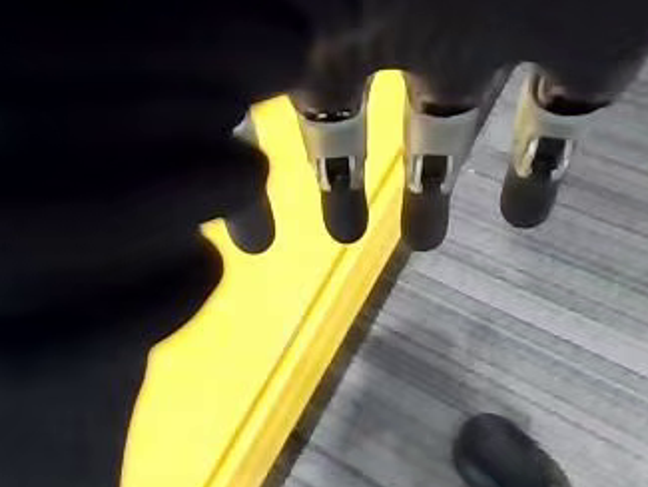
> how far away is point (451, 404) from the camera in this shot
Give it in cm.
59.1 centimetres
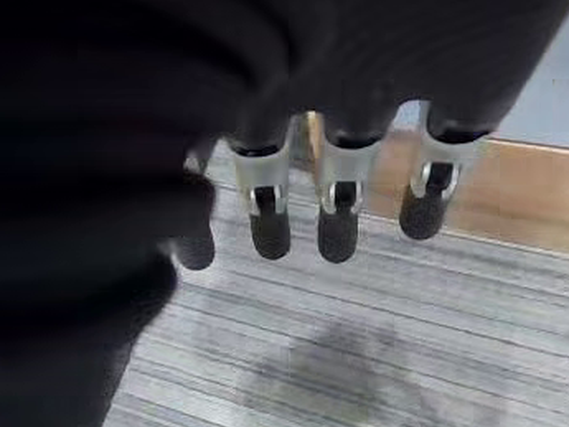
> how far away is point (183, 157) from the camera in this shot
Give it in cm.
6.7 centimetres
